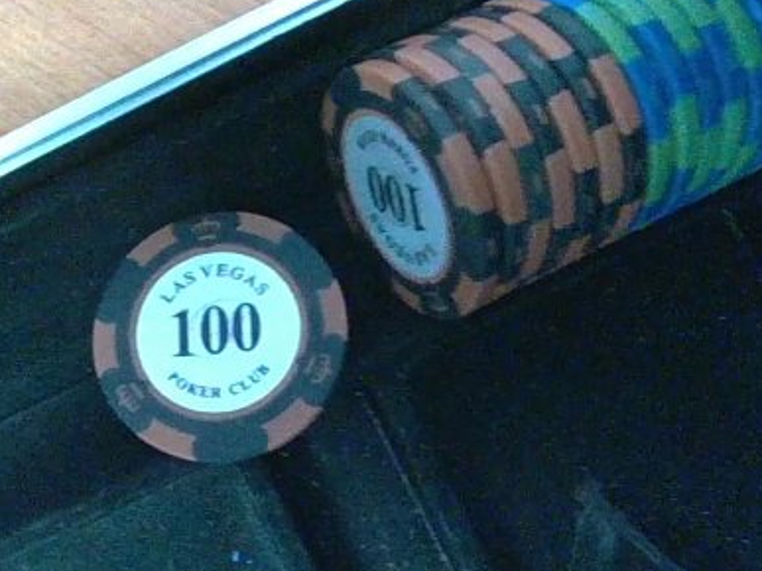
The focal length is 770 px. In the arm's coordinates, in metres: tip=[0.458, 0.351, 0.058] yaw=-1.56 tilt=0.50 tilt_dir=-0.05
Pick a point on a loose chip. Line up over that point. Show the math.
Loose chip: at (223, 339)
Where the gripper would land: (272, 466)
Offset right in the picture ≈ -0.008 m
Offset up in the picture ≈ 0.022 m
Picture right, in the arm's axes = (cos(yaw), sin(yaw)) = (cos(-1.56), sin(-1.56)) = (0.011, -1.000)
Picture up, in the arm's axes = (-sin(yaw), cos(yaw)) = (1.000, 0.011)
Move = offset right * picture right + offset up * picture up = -0.008 * (0.011, -1.000) + 0.022 * (1.000, 0.011) = (0.022, 0.008) m
Target = tip + move = (0.458, 0.351) + (0.022, 0.008) = (0.480, 0.359) m
Distance to move = sqrt(0.022^2 + 0.008^2) = 0.023 m
Already lined up (within 0.02 m)? 0.023 >= 0.02, so no
